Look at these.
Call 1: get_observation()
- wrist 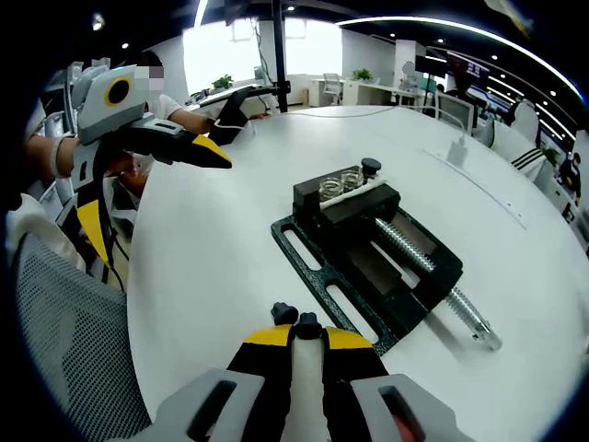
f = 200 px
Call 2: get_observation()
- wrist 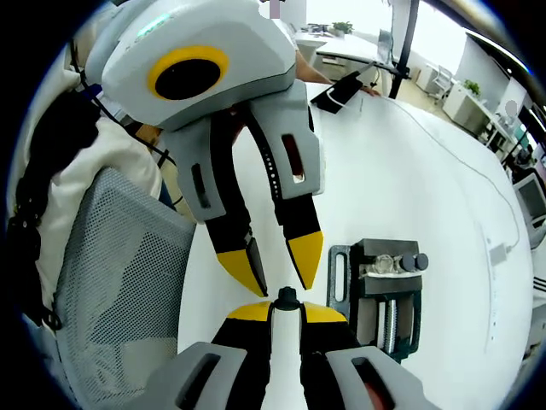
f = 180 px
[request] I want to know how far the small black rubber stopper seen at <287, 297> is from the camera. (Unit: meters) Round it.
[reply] 0.12
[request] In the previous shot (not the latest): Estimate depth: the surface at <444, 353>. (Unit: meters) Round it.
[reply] 0.10
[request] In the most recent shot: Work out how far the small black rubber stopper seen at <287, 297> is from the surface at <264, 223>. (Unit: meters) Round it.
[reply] 0.13
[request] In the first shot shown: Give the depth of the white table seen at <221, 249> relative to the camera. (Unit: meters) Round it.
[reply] 0.18
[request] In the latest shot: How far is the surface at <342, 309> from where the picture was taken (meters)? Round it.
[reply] 0.18
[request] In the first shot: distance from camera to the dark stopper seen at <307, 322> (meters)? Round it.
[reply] 0.12
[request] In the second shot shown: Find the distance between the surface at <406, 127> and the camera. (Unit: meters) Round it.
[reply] 0.35
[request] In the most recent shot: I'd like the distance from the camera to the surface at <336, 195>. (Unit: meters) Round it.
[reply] 0.26
